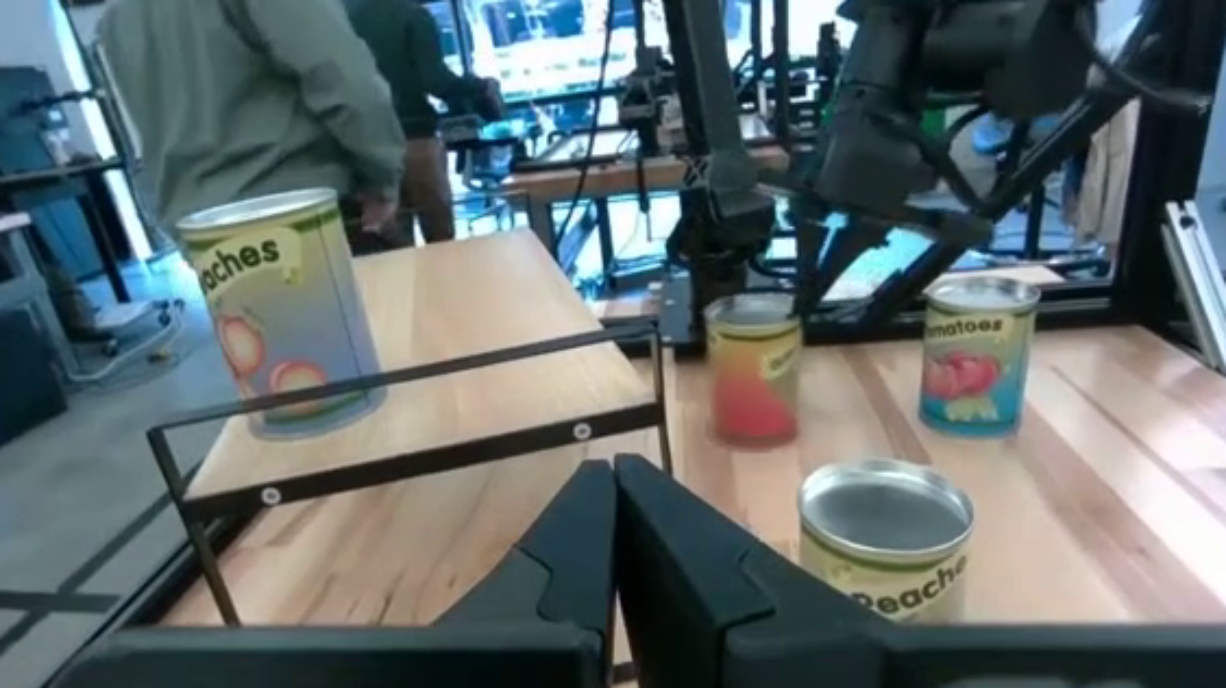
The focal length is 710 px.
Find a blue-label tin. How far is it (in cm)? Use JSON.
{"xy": [978, 334], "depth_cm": 46.7}
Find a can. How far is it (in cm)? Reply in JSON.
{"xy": [887, 512], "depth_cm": 29.5}
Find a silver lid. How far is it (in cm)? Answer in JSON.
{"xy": [987, 292], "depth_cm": 47.6}
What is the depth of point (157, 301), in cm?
378.3
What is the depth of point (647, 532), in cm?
8.1
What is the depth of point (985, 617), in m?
0.352
